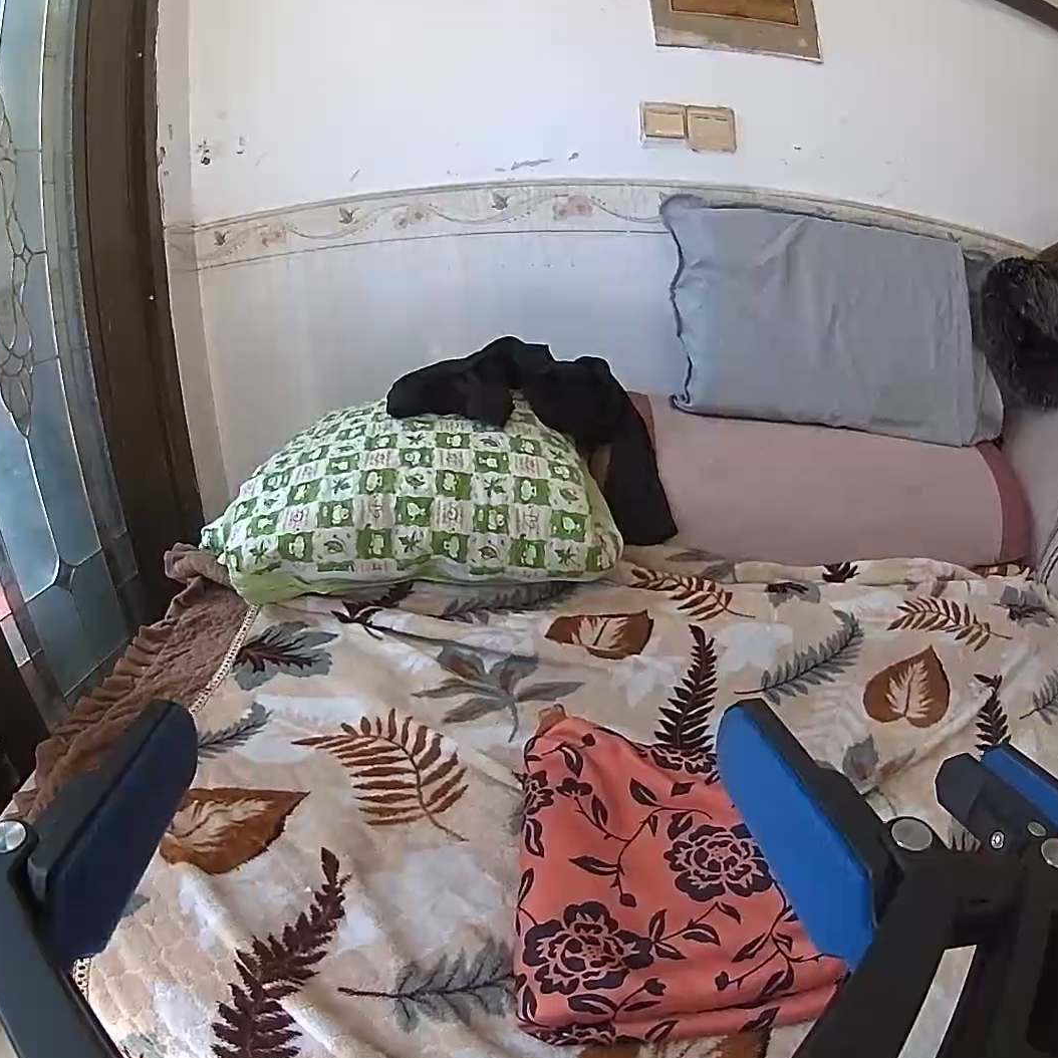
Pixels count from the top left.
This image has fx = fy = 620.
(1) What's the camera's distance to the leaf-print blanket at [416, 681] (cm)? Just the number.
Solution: 66.3
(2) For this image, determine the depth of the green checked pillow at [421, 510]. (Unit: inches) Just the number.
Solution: 29.8
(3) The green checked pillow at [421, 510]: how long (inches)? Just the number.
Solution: 19.7
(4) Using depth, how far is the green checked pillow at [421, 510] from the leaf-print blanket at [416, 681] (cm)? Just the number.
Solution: 21.2
